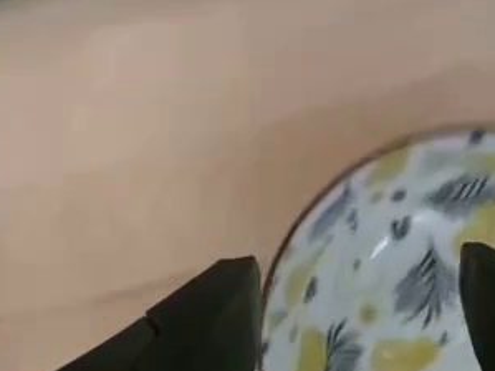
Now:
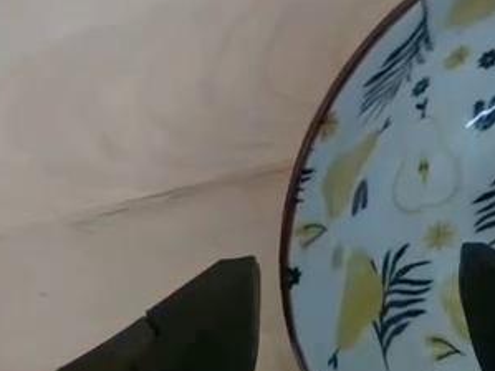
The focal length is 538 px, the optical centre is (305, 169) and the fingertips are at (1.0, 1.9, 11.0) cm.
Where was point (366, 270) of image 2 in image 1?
[315, 341]
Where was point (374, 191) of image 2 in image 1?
[321, 284]
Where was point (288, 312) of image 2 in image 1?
[260, 369]
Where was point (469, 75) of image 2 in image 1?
[386, 206]
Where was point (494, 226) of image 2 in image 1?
[408, 306]
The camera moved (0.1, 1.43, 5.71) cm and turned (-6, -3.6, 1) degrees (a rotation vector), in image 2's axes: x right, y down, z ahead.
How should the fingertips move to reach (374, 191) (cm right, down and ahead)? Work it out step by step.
In image 1: (321, 284)
Lens distortion: small
Without the rotation = (321, 284) rotated by (6, 3.6, -1) degrees = (356, 226)
Parallax in y = 226 - 191 = 35 px
Pixels from centre = 226 - 169 = 57 px
Depth = (focal length · move down - pixels from centre · move ahead) / parallax = (538 · 1.43 - 57 · 5.71) / 35 = (769.34 - 325.47) / 35 = 443.87 / 35 = 12.7 cm
Right of the camera = (x - centre x) · depth / focal length = (374 - 305) · 12.7 / 538 = 1.6 cm
Down from the camera = (y - centre y) · depth / focal length = (191 - 169) · 12.7 / 538 = 0.5 cm
Offset = (right, down, depth) - fingertips = (1.6, 0.5, 12.7) - (1.0, 1.9, 11.0) = (0.6, -1.4, 1.7) cm
Between the fingers? no
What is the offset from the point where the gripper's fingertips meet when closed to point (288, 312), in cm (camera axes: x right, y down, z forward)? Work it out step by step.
In image 1: (260, 369)
Lens distortion: small, but the parallax is too slight for a reliable depth
Depth by eye ≈ 9.7 cm
Right of the camera = (x - centre x) · depth / focal length = (288 - 305) · 9.7 / 538 = -0.3 cm
Down from the camera = (y - centre y) · depth / focal length = (312 - 169) · 9.7 / 538 = 2.6 cm
Offset = (right, down, depth) - fingertips = (-0.3, 2.6, 9.7) - (1.0, 1.9, 11.0) = (-1.3, 0.7, -1.3) cm
Between the fingers? yes
